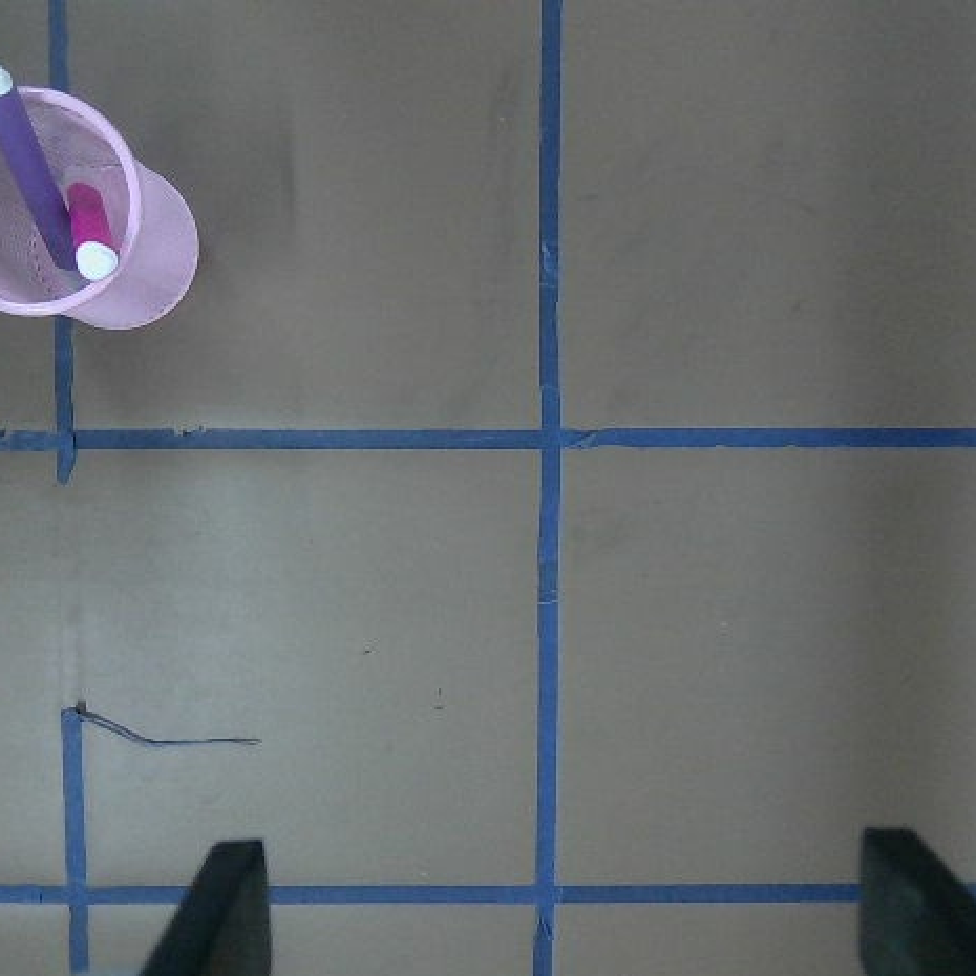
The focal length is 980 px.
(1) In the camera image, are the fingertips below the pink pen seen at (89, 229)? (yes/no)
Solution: yes
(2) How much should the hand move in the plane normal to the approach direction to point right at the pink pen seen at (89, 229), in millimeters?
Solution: 180 mm to the left, then 145 mm up
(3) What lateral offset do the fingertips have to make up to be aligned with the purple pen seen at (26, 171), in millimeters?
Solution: 193 mm to the left
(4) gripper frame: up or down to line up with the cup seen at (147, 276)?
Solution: up
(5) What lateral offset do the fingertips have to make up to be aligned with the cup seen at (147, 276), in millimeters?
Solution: 161 mm to the left
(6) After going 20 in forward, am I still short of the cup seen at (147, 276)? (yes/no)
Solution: no
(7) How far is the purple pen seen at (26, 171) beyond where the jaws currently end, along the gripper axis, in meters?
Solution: 0.241 m
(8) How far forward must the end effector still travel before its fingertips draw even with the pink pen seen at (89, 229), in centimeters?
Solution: 26.9 cm
